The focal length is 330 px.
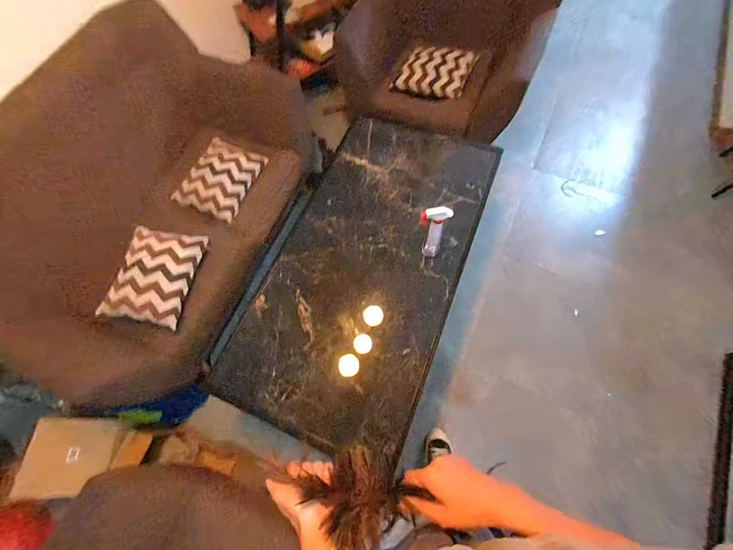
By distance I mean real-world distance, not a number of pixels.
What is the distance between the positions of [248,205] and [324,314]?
641 millimetres

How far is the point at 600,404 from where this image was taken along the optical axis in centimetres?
142.3

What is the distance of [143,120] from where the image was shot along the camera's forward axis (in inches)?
50.29

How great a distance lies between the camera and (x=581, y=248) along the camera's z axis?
5.977 feet

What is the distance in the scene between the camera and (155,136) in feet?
4.299

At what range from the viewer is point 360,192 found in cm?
124.1

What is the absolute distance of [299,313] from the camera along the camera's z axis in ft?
3.566

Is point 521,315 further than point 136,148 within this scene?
Yes

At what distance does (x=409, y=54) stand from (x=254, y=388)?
166.8 cm

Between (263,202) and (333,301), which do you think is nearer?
(333,301)

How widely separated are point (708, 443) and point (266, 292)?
1.867 m

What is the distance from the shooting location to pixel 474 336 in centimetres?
169.2

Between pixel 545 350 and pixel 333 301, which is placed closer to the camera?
pixel 333 301

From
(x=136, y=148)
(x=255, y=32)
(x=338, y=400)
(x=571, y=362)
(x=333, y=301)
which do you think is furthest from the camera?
(x=255, y=32)

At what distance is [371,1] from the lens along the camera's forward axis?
4.993 feet

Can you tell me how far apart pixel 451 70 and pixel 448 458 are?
164.4 centimetres

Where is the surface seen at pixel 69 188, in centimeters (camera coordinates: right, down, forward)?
(-103.4, -30.0, 114.3)

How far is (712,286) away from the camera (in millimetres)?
1321

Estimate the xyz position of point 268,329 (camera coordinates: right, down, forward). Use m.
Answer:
(-0.320, 0.178, 1.077)

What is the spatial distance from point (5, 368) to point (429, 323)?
1342 mm

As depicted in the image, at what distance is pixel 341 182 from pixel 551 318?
1.128m

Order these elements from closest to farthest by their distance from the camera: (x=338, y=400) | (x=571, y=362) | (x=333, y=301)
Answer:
(x=338, y=400) < (x=333, y=301) < (x=571, y=362)

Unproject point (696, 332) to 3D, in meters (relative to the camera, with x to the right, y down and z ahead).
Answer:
(1.374, 0.238, 1.367)
